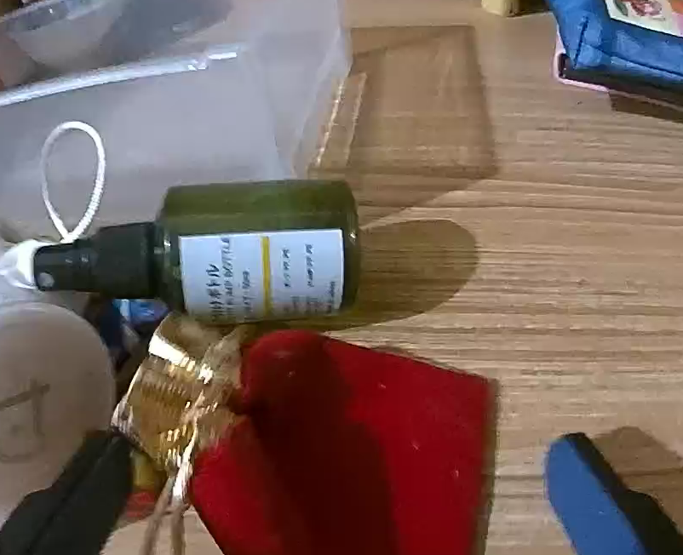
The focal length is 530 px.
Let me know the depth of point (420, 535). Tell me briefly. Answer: Close to 11.2 cm.
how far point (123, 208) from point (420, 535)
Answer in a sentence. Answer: It comes to 15.7 cm.
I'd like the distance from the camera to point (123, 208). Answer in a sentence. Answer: It's roughly 19.2 cm from the lens.
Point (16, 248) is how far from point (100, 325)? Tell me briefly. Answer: 4.0 cm or so.
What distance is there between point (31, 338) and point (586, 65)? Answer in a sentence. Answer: The distance is about 23.1 cm.
